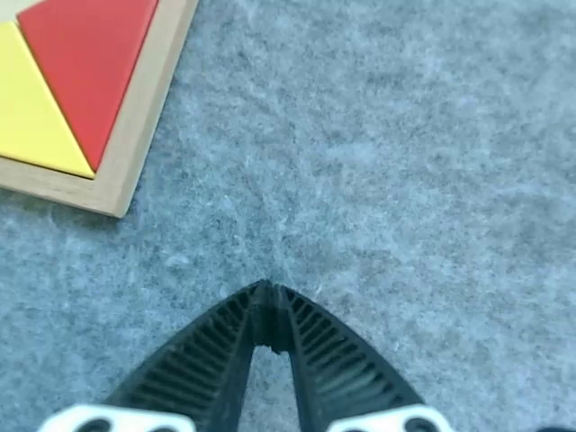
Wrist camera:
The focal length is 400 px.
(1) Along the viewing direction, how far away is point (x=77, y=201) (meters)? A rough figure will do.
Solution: That's 0.13 meters.
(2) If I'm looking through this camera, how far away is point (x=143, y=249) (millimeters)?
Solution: The depth is 137 millimeters.
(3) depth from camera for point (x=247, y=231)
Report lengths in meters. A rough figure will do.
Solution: Roughly 0.14 meters from the viewpoint.
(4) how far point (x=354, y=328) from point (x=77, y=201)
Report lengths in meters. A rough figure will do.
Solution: Looks like 0.10 meters.
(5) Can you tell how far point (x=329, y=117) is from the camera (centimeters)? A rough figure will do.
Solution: The depth is 15 centimeters.
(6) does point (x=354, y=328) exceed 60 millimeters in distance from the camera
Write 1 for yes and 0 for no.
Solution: 1
